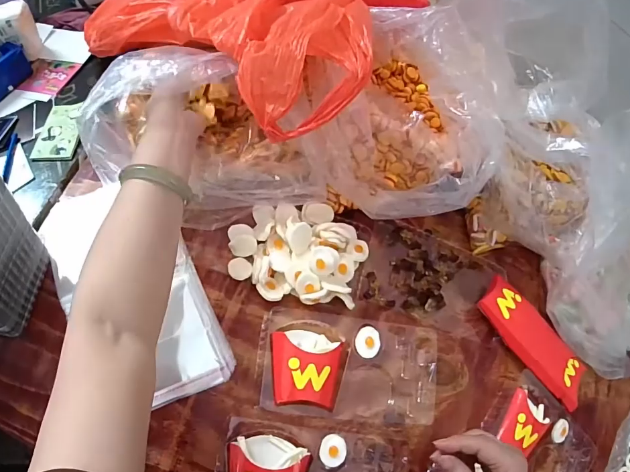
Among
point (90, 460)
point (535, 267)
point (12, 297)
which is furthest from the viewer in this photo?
point (535, 267)

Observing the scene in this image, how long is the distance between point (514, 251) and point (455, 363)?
204mm

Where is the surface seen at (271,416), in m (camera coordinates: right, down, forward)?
(-0.043, 0.189, 0.401)

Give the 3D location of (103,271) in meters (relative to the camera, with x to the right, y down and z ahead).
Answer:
(-0.155, 0.023, 0.275)

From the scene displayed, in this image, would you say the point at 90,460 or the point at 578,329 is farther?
the point at 578,329

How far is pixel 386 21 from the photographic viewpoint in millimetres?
394

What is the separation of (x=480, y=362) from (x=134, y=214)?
0.433 meters

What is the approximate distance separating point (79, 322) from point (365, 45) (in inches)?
13.53

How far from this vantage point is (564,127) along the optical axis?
55.2 cm

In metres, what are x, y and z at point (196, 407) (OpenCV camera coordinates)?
(-0.123, 0.179, 0.391)

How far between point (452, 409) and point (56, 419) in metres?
0.416

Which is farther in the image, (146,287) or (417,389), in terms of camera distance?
(417,389)

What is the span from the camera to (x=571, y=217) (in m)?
0.499

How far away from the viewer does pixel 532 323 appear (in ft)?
1.565

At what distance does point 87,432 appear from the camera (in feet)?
0.620

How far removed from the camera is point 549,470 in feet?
1.401

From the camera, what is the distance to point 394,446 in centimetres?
40.9

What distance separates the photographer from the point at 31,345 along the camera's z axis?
1.249ft

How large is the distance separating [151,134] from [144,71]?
6.5 cm

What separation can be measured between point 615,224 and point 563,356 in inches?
7.47

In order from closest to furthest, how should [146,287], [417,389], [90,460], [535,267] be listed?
[90,460] < [146,287] < [417,389] < [535,267]

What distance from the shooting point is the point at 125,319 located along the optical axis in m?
0.276
